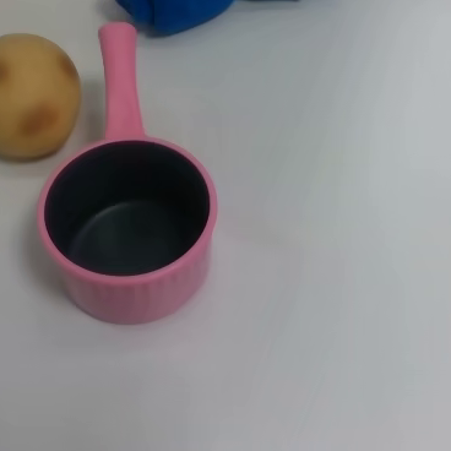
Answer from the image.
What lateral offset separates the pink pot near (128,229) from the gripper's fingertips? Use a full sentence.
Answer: Centering the tool tip on the pink pot near (128,229) calls for a sideways translation of 6.5 cm left.
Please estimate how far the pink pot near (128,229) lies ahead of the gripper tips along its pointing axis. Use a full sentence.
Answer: Only counting the approach direction, the pink pot near (128,229) is forward of the fingertip plane by 23.9 cm.
